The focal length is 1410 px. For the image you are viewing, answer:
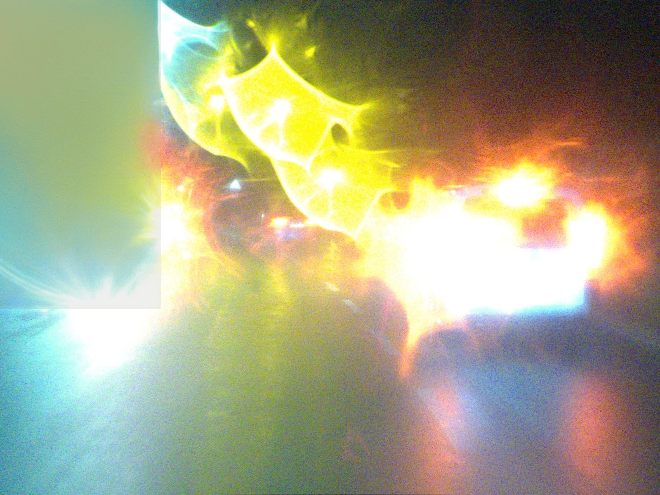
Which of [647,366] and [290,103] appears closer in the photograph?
[647,366]

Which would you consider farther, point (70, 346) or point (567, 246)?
point (70, 346)

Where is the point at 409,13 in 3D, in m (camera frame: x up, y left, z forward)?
(10.31, -3.54, 62.69)

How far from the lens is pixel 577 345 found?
14469 millimetres

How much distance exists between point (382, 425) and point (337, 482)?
6.83 ft

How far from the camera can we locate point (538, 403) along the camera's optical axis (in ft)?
47.3

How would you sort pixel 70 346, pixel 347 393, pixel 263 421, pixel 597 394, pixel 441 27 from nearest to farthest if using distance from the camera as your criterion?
pixel 263 421
pixel 347 393
pixel 597 394
pixel 70 346
pixel 441 27

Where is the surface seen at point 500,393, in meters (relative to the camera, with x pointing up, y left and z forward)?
(-1.48, -1.74, 14.42)

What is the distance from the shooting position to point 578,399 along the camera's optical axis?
14.4 metres

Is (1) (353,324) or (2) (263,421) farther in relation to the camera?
(1) (353,324)

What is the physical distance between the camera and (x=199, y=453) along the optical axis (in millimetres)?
9069

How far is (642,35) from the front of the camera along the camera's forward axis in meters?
34.9

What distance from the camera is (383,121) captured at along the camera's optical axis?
72938 millimetres

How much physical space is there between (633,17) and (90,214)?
83.4 ft

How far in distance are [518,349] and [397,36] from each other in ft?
164

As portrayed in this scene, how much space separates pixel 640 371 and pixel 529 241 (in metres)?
1.73

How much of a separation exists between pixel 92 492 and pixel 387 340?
1004 cm

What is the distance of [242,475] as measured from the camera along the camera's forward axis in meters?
8.23

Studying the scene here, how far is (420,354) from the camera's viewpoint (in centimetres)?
1445

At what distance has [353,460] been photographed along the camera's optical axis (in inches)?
352

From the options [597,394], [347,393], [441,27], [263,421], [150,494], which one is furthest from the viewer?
[441,27]

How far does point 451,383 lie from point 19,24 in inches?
420

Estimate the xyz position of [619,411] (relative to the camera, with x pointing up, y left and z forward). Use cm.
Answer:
(-166, -297, 1447)
